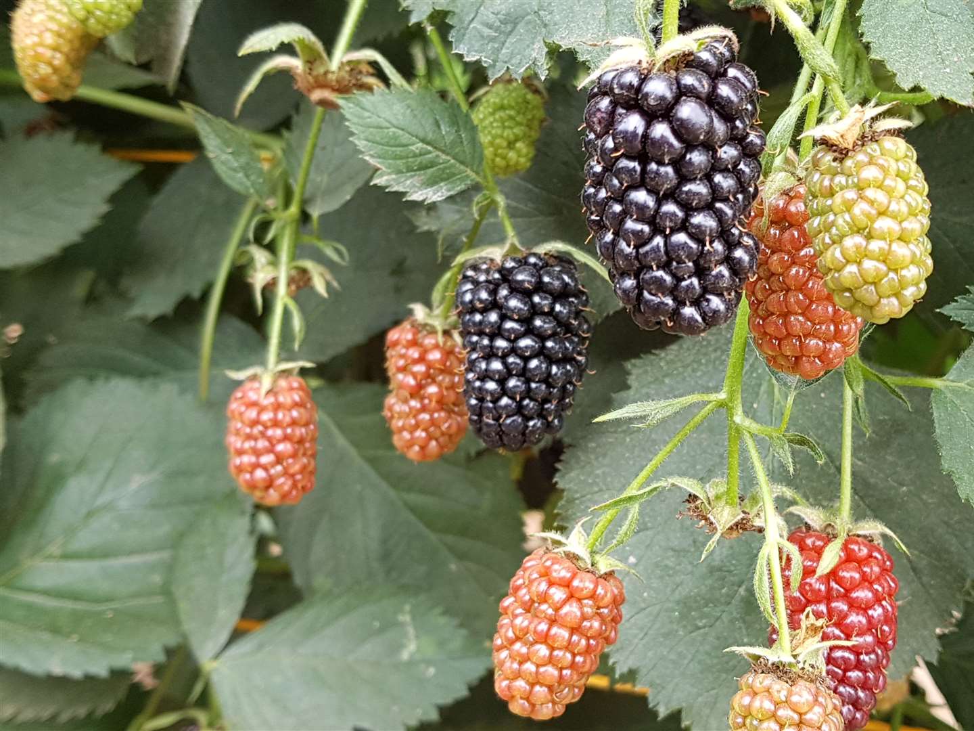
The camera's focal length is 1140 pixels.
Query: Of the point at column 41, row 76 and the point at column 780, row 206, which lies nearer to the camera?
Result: The point at column 780, row 206.
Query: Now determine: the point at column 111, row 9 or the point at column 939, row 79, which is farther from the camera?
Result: The point at column 111, row 9.
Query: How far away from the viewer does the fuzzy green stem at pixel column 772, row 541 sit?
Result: 15.4 centimetres.
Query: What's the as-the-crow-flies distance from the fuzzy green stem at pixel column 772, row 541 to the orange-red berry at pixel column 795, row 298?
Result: 3.3 centimetres.
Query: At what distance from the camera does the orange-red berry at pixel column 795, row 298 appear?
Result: 14.6 centimetres.
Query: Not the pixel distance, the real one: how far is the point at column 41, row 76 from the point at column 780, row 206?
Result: 14.5 centimetres.
